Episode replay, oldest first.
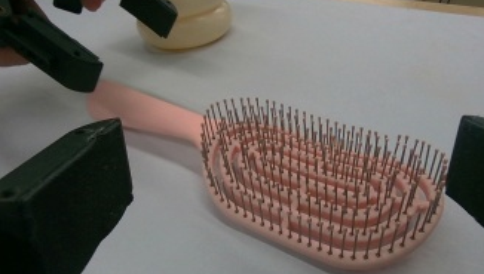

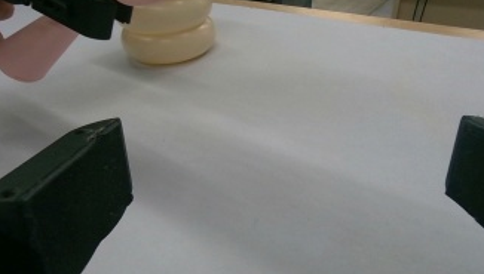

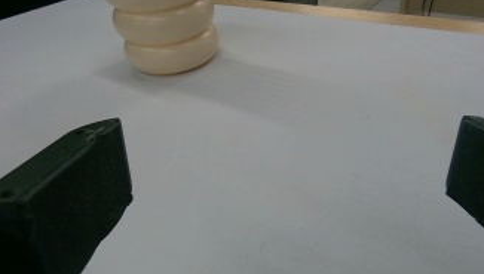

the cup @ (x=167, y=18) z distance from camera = 304 millimeters.
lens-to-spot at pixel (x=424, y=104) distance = 246 millimeters.
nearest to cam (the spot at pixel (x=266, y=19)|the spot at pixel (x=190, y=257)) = The spot at pixel (x=190, y=257).
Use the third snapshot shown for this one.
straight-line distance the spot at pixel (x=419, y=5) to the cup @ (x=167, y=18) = 1403 millimeters.
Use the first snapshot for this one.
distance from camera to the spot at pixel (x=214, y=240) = 157 millimeters.
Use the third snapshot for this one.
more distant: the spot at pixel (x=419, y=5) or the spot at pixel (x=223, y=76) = The spot at pixel (x=419, y=5).
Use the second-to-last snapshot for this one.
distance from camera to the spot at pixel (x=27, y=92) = 325 millimeters.
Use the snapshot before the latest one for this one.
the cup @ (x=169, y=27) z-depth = 320 millimeters.
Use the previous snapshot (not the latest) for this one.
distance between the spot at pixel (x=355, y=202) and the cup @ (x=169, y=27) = 243 millimeters.
